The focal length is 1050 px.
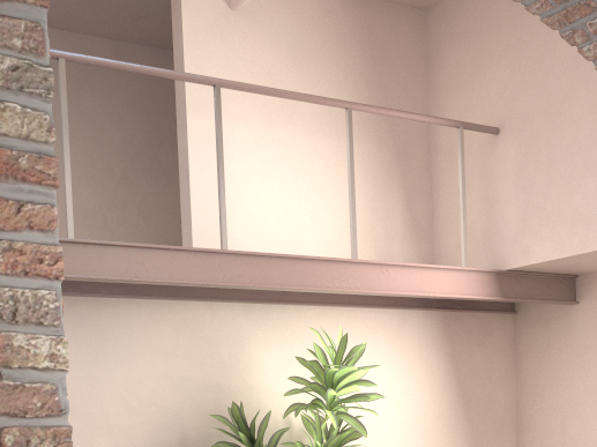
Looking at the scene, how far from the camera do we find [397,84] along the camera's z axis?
8054 mm

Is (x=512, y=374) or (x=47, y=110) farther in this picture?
(x=512, y=374)

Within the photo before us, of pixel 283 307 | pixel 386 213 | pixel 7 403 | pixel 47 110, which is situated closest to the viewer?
pixel 7 403

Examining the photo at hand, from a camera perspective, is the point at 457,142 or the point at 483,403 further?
the point at 483,403

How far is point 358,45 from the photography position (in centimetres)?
794

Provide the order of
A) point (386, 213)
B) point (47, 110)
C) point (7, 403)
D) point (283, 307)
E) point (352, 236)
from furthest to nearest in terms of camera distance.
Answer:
point (386, 213)
point (283, 307)
point (352, 236)
point (47, 110)
point (7, 403)

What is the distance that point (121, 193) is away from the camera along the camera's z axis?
344 inches

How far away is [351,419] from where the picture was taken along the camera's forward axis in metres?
6.40

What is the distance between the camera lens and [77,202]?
854cm

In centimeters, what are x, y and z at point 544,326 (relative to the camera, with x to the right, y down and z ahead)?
(184, 74, 778)

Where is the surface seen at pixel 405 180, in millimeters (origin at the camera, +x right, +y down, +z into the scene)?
(793, -309, 7943)

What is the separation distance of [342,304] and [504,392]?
5.21ft

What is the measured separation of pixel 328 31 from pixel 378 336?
214cm

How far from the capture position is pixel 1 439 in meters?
1.85

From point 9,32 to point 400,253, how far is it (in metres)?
5.96

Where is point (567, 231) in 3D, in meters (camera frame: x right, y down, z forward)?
(1.71, 0.03, 6.69)

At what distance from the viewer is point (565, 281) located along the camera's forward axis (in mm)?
7485

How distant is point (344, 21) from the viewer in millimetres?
7920

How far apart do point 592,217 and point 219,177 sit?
7.44ft

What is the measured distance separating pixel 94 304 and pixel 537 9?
160 inches

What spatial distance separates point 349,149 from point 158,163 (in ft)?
8.44

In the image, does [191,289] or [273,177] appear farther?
[273,177]

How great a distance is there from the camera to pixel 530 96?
713 cm
